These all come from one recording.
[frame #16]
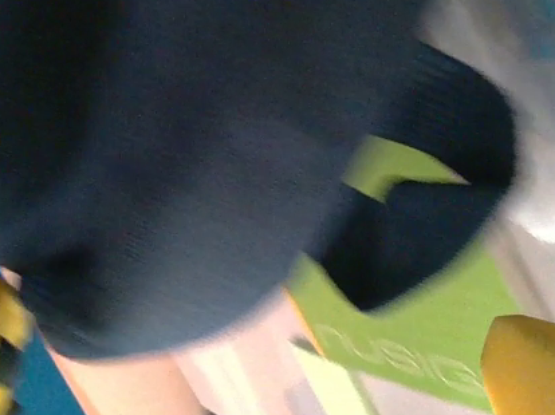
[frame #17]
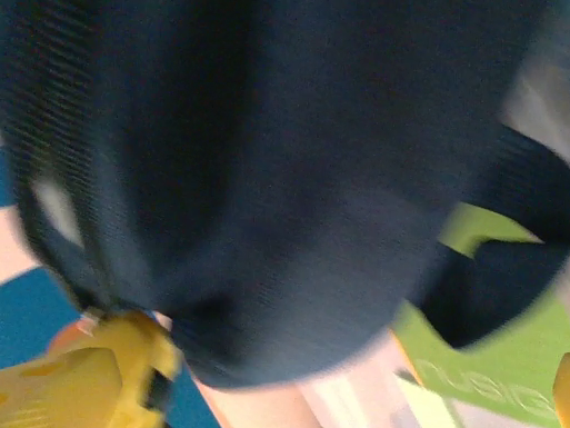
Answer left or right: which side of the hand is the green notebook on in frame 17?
right
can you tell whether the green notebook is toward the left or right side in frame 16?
right
